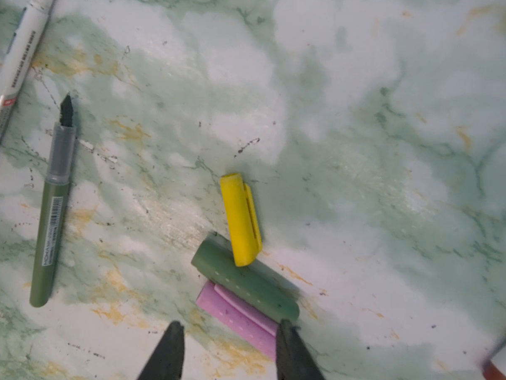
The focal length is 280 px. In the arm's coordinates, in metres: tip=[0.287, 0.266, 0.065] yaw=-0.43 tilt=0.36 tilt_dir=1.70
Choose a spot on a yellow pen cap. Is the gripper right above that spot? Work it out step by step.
Yellow pen cap: at (241, 219)
Spot straight below the gripper: (242, 270)
Error right in the image ≈ 0.000 m
Error up in the image ≈ 0.024 m
Image right, in the arm's axes = (cos(yaw), sin(yaw)) = (cos(-0.43), sin(-0.43)) = (0.909, -0.417)
Image up, in the arm's axes = (-sin(yaw), cos(yaw)) = (0.417, 0.909)
Move = error right × image right + error up × image up = 0.000 × (0.909, -0.417) + 0.024 × (0.417, 0.909) = (0.010, 0.022) m
Goal = tip + move = (0.287, 0.266) + (0.010, 0.022) = (0.297, 0.288) m
Length of the move = √(0.010² + 0.022²) = 0.024 m
Lined up (within 0.02 m)? 0.024 ≥ 0.02, so no
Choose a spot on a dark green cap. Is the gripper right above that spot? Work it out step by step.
Dark green cap: at (243, 283)
Spot straight below the gripper: (242, 270)
Error right in the image ≈ 0.001 m
Error up in the image ≈ -0.006 m
Image right, in the arm's axes = (cos(yaw), sin(yaw)) = (cos(-0.43), sin(-0.43)) = (0.909, -0.417)
Image up, in the arm's axes = (-sin(yaw), cos(yaw)) = (0.417, 0.909)
Move = error right × image right + error up × image up = 0.001 × (0.909, -0.417) + (-0.006) × (0.417, 0.909) = (-0.002, -0.006) m
Goal = tip + move = (0.287, 0.266) + (-0.002, -0.006) = (0.285, 0.260) m
Length of the move = √((-0.002)² + (-0.006)²) = 0.006 m
Lined up (within 0.02 m)? 0.006 < 0.02, so yes
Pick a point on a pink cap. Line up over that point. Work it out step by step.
Pink cap: at (238, 314)
Spot straight below the gripper: (242, 270)
Error right in the image ≈ -0.002 m
Error up in the image ≈ -0.023 m
Image right, in the arm's axes = (cos(yaw), sin(yaw)) = (cos(-0.43), sin(-0.43)) = (0.909, -0.417)
Image up, in the arm's axes = (-sin(yaw), cos(yaw)) = (0.417, 0.909)
Move = error right × image right + error up × image up = -0.002 × (0.909, -0.417) + (-0.023) × (0.417, 0.909) = (-0.011, -0.020) m
Goal = tip + move = (0.287, 0.266) + (-0.011, -0.020) = (0.276, 0.246) m
Length of the move = √((-0.011)² + (-0.020)²) = 0.023 m
Lined up to begin with (within 0.02 m)? 0.023 ≥ 0.02, so no
